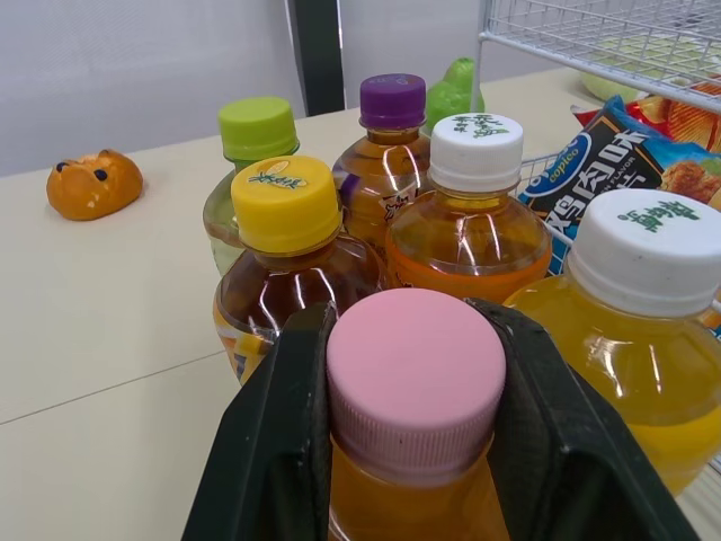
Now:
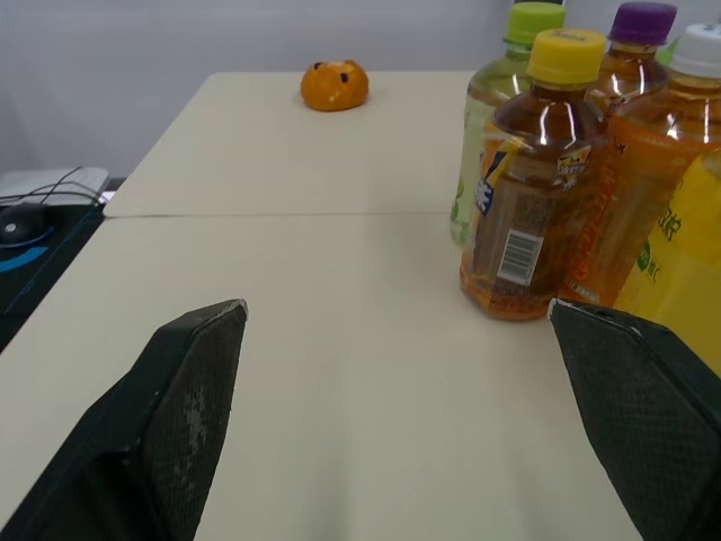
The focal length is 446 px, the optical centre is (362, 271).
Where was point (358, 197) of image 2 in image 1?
[132, 352]
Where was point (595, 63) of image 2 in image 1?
[326, 212]
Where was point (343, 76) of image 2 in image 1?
[99, 173]
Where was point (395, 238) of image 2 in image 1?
[185, 409]
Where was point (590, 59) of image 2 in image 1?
[316, 211]
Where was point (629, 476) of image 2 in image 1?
on the gripper
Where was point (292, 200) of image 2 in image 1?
[34, 384]
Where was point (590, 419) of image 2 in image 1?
on the gripper
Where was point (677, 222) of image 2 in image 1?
hidden
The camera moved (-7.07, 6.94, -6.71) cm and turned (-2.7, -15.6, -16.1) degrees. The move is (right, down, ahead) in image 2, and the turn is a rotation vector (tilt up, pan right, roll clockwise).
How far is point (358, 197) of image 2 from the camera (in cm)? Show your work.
Match in image 1: (132, 352)
Lens distortion: small
Corrected for the turn = (132, 352) rotated by (2.7, 15.6, 16.1) degrees = (260, 280)
Disparity in x = 260 - 358 = -98 px
Pixels from centre = 260 - 362 = -102 px
Depth = (focal length · move right - pixels from centre · move ahead) / disparity = (446 · (-7.07) - (-102) · (-6.71)) / (-98) = (-3153.22 - 684.42) / (-98) = -3837.64 / (-98) = 39.2 cm
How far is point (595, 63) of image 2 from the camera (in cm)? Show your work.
Match in image 1: (326, 212)
Lens distortion: small
Corrected for the turn = (326, 212) rotated by (2.7, 15.6, 16.1) degrees = (469, 199)
Disparity in y = 199 - 63 = 136 px
Pixels from centre = 199 - 271 = -72 px
Depth = (focal length · move down - pixels from centre · move ahead) / disparity = (446 · 6.94 - (-72) · (-6.71)) / 136 = (3095.24 - 483.12) / 136 = 2612.12 / 136 = 19.2 cm
